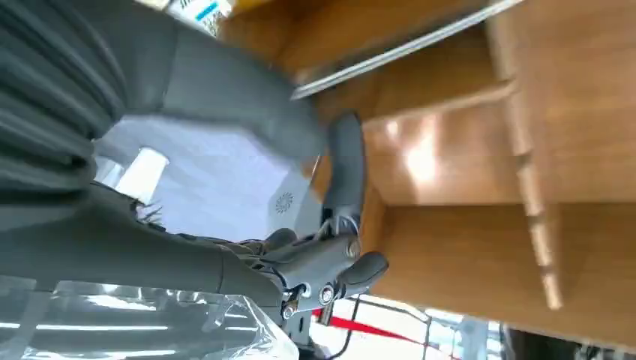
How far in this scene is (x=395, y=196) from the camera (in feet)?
0.709

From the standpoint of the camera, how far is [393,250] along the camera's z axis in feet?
0.685

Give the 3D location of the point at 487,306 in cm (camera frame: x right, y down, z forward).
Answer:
(8.5, 6.3, 16.2)

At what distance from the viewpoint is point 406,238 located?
208 millimetres

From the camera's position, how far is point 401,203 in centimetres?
22.0

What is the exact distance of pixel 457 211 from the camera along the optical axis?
200mm

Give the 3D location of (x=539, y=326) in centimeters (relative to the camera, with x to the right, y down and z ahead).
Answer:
(10.0, 6.5, 14.5)

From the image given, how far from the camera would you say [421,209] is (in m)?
0.214

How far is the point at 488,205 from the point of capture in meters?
0.191

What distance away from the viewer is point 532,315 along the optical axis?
0.149 metres

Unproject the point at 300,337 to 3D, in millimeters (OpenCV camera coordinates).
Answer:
(-63, 535, 1112)

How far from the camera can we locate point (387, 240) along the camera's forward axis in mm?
215
